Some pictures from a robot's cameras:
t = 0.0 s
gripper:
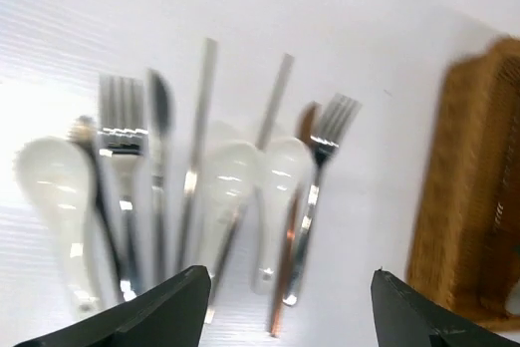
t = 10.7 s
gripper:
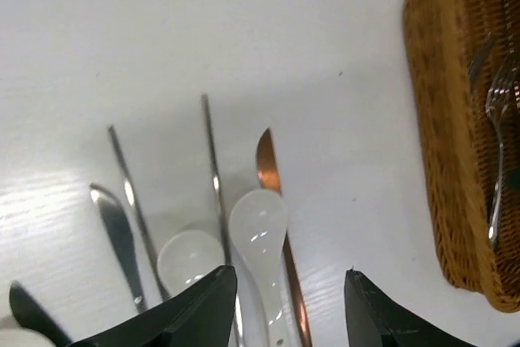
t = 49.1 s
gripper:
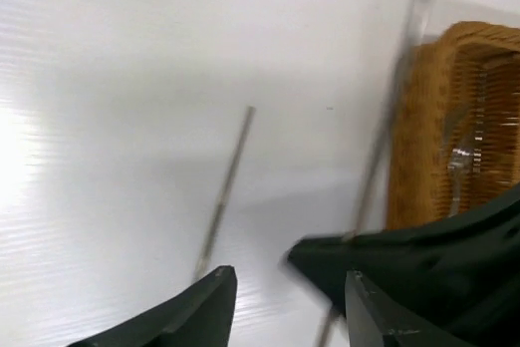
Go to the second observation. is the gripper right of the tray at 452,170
No

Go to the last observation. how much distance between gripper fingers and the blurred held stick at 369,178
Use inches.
Approx. 9.0 in

